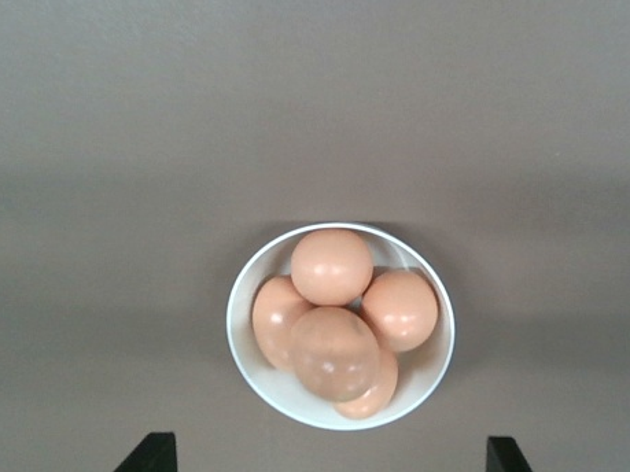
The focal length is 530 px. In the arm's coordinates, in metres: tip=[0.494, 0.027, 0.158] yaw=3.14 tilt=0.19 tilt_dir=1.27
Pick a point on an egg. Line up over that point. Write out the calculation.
Egg: at (332, 266)
Spot straight below the gripper: (357, 321)
Offset right in the picture ≈ -0.013 m
Offset up in the picture ≈ 0.022 m
Picture right, in the arm's axes = (cos(yaw), sin(yaw)) = (cos(3.14), sin(3.14)) = (-1.000, 0.002)
Picture up, in the arm's axes = (-sin(yaw), cos(yaw)) = (-0.002, -1.000)
Move = offset right · picture right + offset up · picture up = -0.013 · (-1.000, 0.002) + 0.022 · (-0.002, -1.000) = (0.013, -0.022) m
New position = tip + move = (0.494, 0.027) + (0.013, -0.022) = (0.507, 0.005) m
Distance to move = √(0.013² + (-0.022)²) = 0.026 m
Lined up before moving (within 0.02 m)? 0.026 ≥ 0.02, so no
